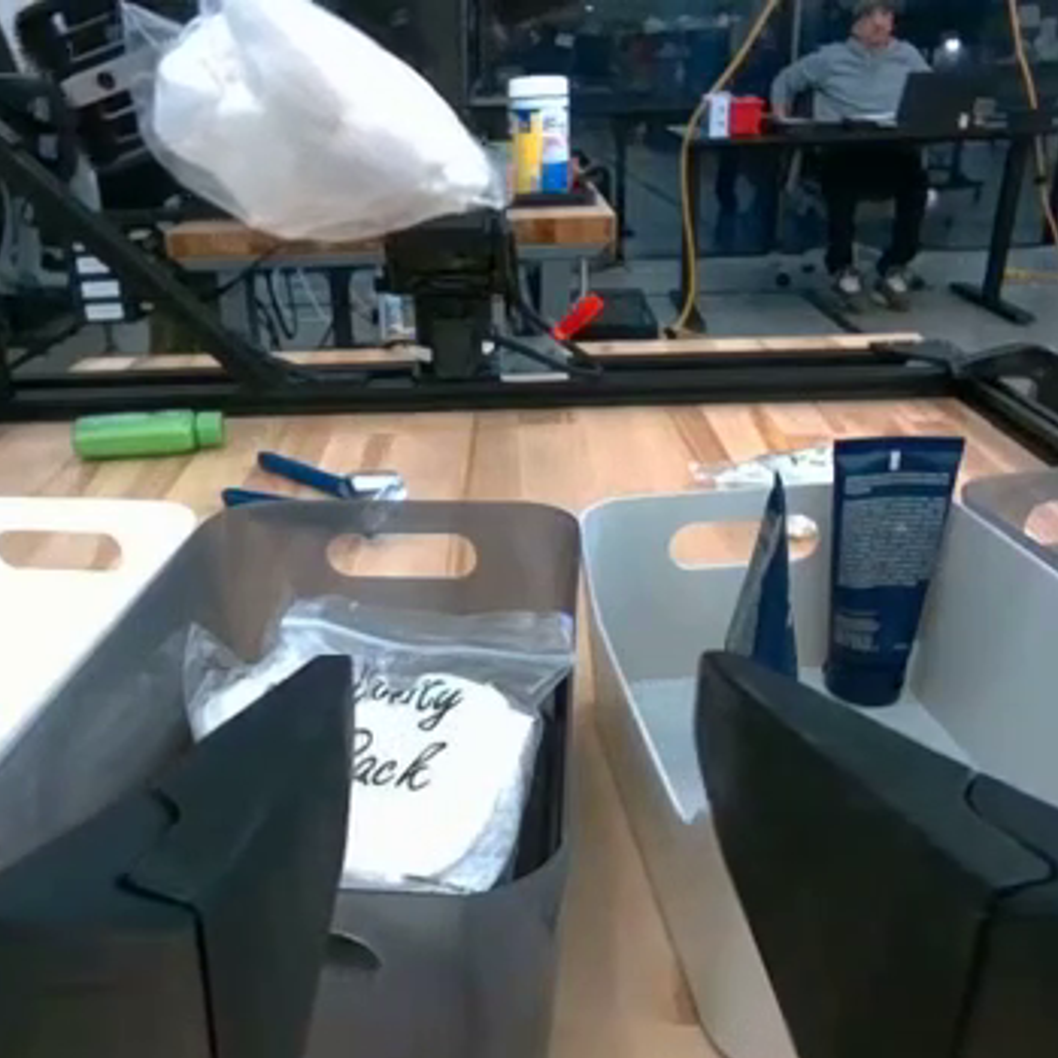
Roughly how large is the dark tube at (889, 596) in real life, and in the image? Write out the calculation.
Actual span: about 10.1 cm
Opposite edges: (883, 703), (899, 437)
Apparent span = sqrt((899 - 883)^2 + (703 - 437)^2) = 266 px
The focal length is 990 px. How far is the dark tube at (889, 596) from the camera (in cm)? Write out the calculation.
Depth = focal length * actual span / apparent span = 990 * 10.1 / 266 = 37.6 cm
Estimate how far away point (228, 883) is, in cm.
6.4
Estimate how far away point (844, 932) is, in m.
0.076
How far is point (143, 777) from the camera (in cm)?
30.0
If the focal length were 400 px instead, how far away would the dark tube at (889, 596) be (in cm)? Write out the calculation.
Depth = focal length * actual span / apparent span = 400 * 10.1 / 266 = 15.2 cm
